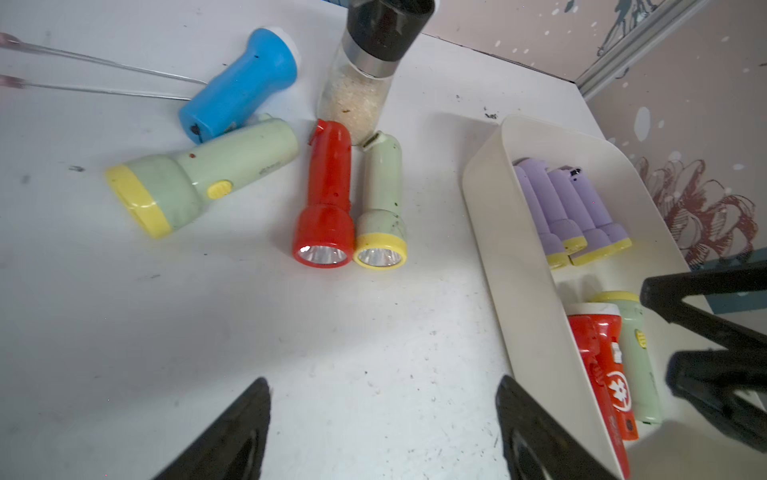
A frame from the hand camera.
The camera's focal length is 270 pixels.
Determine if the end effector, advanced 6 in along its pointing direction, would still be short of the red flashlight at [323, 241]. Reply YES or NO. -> NO
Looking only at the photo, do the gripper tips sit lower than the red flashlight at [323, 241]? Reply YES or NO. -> YES.
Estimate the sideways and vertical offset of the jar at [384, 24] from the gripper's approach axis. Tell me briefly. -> Shift 2 mm to the right and 125 mm up.
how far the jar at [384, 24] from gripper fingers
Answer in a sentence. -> The Euclidean distance from the gripper fingertips to the jar at [384, 24] is 202 mm.
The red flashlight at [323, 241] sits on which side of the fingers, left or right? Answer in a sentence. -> To grasp the red flashlight at [323, 241], the jaws have to slide left.
